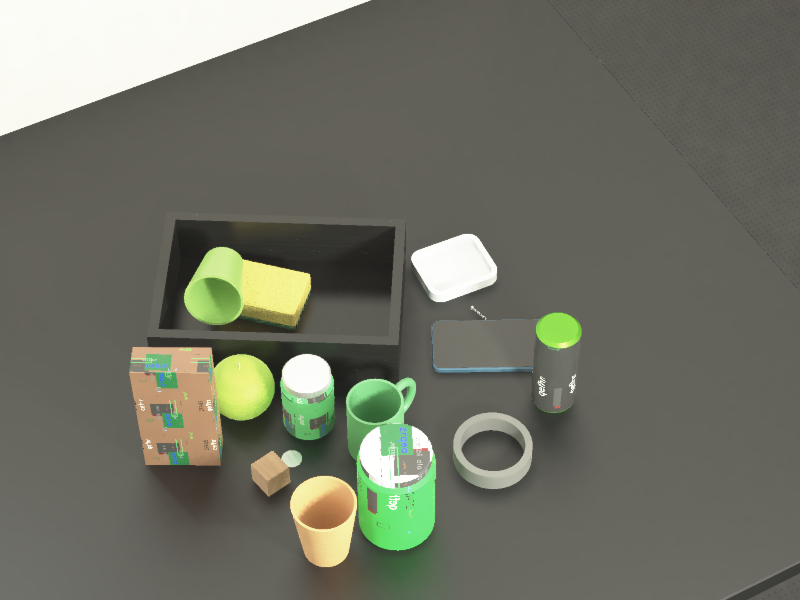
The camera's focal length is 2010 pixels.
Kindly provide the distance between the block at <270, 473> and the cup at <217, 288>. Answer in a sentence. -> The vector from the block at <270, 473> to the cup at <217, 288> has a length of 28 centimetres.
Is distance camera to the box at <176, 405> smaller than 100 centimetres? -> No.
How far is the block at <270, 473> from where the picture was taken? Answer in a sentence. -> The depth of the block at <270, 473> is 232 centimetres.
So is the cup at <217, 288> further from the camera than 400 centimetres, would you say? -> No.
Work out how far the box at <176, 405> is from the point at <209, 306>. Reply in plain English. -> Straight-line distance, the box at <176, 405> to the point at <209, 306>: 21 centimetres.
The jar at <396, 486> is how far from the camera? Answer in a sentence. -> The distance between the lens and the jar at <396, 486> is 219 centimetres.
